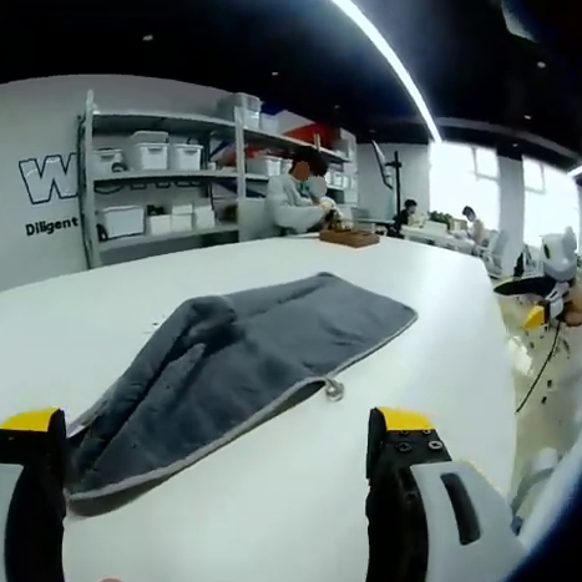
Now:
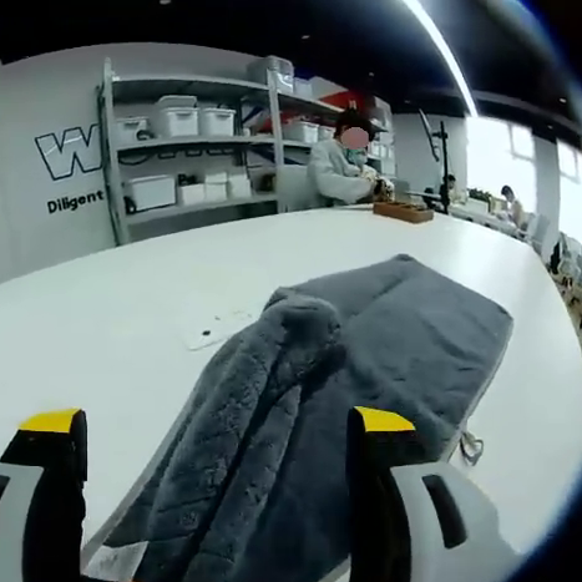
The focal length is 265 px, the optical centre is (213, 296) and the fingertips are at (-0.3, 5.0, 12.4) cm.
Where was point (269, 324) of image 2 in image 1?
[185, 308]
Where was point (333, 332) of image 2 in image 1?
[228, 314]
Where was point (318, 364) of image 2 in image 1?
[217, 332]
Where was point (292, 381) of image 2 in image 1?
[196, 341]
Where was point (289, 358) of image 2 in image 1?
[196, 327]
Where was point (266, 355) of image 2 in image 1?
[178, 326]
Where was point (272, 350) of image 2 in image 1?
[183, 323]
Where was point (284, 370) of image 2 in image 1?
[191, 334]
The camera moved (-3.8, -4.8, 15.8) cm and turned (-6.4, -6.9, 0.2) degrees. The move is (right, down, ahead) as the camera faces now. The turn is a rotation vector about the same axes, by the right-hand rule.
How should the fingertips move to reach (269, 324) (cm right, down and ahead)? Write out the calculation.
In image 1: (185, 308)
Lens distortion: small
Corrected for the turn = (185, 308) rotated by (6.4, 6.9, -0.2) degrees = (217, 278)
Shift in x = 217 - 269 = -52 px
Pixels from centre = 217 - 213 = 4 px
Depth = (focal length * move right - pixels from centre * move ahead) / shift = (265 * (-3.8) - 4 * 15.8) / (-52) = (-1007 - 63.2) / (-52) = -1070.2 / (-52) = 20.6 cm
Right of the camera = (x - centre x) * depth / focal length = (269 - 213) * 20.6 / 265 = 4.4 cm
Down from the camera = (y - centre y) * depth / focal length = (324 - 296) * 20.6 / 265 = 2.2 cm
From the fingertips = (right, down, depth) - fingertips = (4.4, 2.2, 20.6) - (-0.3, 5.0, 12.4) = (4.7, -2.8, 8.2) cm
Would the fingertips close on that exact spot? no
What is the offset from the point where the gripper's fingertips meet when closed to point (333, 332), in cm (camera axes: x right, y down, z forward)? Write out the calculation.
In image 1: (228, 314)
Lens distortion: too large to triangulate
Depth ~ 21.2 cm
Right of the camera ~ 10.5 cm
Down from the camera ~ 3.1 cm
From the fingertips = (right, down, depth) - fingertips = (10.5, 3.1, 21.2) - (-0.3, 5.0, 12.4) = (10.8, -1.9, 8.8) cm
Would the fingertips close on that exact spot? no
